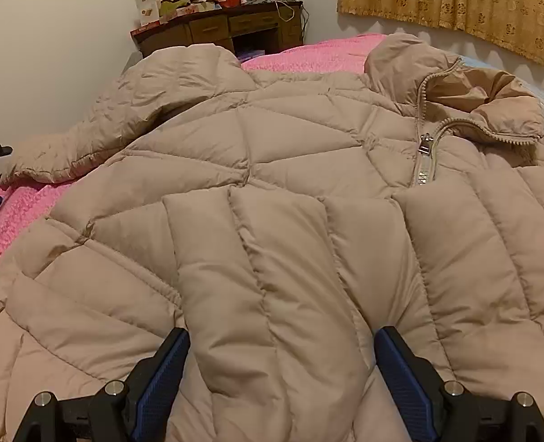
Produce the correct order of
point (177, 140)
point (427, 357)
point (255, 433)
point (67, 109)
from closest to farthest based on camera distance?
point (255, 433) < point (427, 357) < point (177, 140) < point (67, 109)

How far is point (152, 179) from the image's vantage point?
0.158m

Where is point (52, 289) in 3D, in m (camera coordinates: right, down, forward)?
(-0.115, 0.031, 0.107)

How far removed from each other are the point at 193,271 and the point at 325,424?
0.069 metres

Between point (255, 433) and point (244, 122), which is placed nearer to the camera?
point (255, 433)

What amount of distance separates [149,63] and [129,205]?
19.9 centimetres

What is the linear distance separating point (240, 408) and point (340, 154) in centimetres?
14.9

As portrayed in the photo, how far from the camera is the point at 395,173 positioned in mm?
153

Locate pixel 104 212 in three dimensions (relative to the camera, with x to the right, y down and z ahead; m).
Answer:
(-0.100, -0.008, 0.145)

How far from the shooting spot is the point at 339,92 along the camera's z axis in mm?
245

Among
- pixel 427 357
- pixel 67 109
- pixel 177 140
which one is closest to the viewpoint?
pixel 427 357

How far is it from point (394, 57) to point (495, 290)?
250 mm

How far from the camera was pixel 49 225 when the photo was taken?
0.155 m

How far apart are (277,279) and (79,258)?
0.357ft

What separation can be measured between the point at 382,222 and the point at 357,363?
5.7 centimetres

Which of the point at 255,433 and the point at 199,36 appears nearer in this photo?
the point at 255,433

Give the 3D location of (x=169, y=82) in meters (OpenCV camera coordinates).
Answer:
(-0.095, -0.132, 0.224)

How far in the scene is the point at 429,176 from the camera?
0.495 feet

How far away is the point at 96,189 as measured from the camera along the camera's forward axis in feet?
0.556

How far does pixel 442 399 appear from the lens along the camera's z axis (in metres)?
0.054

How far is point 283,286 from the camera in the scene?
9.2 cm

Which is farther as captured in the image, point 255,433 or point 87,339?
point 87,339

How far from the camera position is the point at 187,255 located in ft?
0.335
